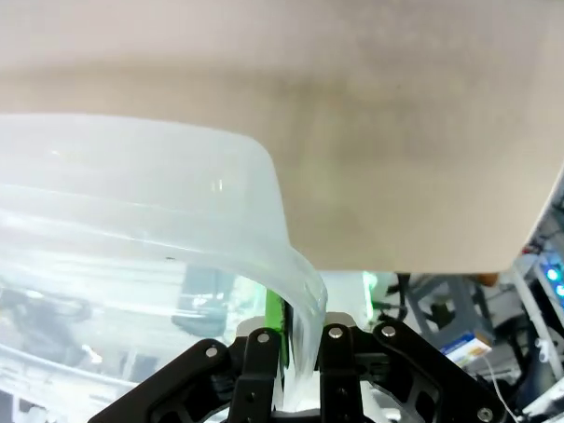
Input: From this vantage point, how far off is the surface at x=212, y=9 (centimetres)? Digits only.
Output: 18.1
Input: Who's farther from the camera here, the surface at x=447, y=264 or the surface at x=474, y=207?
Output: surface at x=447, y=264
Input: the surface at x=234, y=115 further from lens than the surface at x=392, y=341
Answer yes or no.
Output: Yes.
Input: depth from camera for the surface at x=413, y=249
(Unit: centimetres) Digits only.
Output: 29.9
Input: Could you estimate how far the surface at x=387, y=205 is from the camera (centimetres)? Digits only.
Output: 27.0
